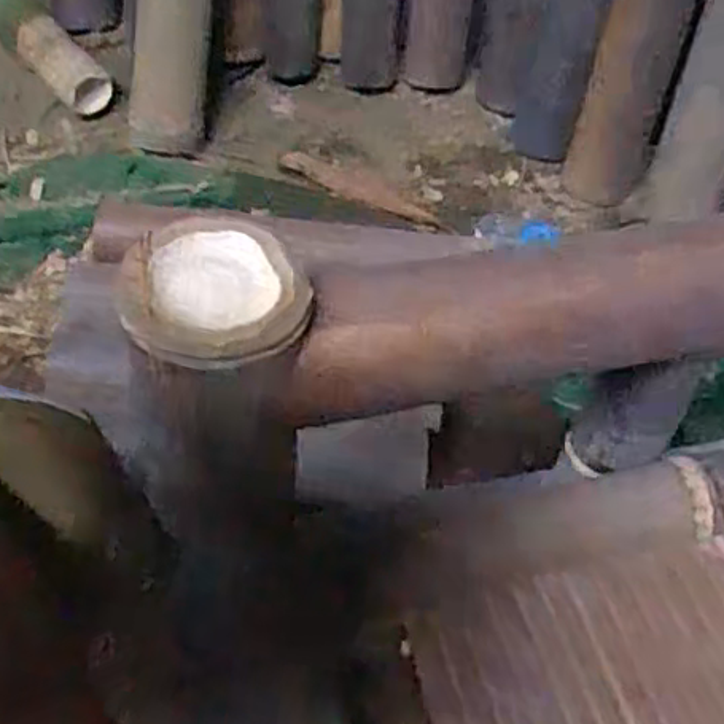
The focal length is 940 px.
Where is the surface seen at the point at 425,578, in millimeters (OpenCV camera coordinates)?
(30, 102, 453)

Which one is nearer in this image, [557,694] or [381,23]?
[557,694]

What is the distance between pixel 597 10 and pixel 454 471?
1.887 ft

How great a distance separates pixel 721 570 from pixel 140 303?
312 millimetres

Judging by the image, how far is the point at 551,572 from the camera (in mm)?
460

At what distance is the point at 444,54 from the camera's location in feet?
3.623

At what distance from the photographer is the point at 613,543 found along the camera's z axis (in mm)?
467

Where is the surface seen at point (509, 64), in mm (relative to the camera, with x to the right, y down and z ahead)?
(173, -348, 1083)

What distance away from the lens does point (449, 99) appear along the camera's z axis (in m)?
1.120

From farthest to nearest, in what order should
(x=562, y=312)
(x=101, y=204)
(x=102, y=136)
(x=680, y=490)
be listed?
(x=102, y=136) > (x=101, y=204) > (x=680, y=490) > (x=562, y=312)

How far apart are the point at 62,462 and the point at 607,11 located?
77.2cm

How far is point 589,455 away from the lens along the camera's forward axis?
51.2 centimetres

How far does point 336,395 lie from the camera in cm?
37.9

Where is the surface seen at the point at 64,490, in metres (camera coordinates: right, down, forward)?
(-0.126, 0.054, 0.398)

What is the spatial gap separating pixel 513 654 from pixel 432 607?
0.135 feet

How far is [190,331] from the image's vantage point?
32.1 cm

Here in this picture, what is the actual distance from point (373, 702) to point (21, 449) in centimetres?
18.4

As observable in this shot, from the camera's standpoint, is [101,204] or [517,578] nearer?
[517,578]

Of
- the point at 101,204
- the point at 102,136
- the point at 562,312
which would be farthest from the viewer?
the point at 102,136

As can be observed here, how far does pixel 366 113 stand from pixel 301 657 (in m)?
0.835

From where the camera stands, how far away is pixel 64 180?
996mm

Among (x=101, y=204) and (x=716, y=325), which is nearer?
(x=716, y=325)

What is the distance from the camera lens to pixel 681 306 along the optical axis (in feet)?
1.383
